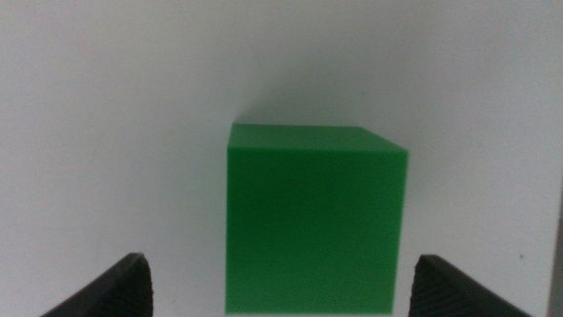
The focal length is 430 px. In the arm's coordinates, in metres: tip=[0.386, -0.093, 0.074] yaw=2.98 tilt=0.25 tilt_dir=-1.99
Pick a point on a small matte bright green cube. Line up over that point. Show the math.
Small matte bright green cube: pixel (312, 220)
Spot straight below the gripper: (279, 288)
Error right in the image ≈ 0.008 m
Error up in the image ≈ 0.020 m
Image right, in the arm's axes = (cos(yaw), sin(yaw)) = (cos(2.98), sin(2.98)) = (-0.987, 0.161)
Image up, in the arm's axes = (-sin(yaw), cos(yaw)) = (-0.161, -0.987)
Move = error right × image right + error up × image up = 0.008 × (-0.987, 0.161) + 0.020 × (-0.161, -0.987) = (-0.011, -0.018) m
New position = tip + move = (0.386, -0.093) + (-0.011, -0.018) = (0.375, -0.111) m
Length of the move = √((-0.011)² + (-0.018)²) = 0.021 m
Lined up to begin with (within 0.02 m)? 0.021 ≥ 0.02, so no
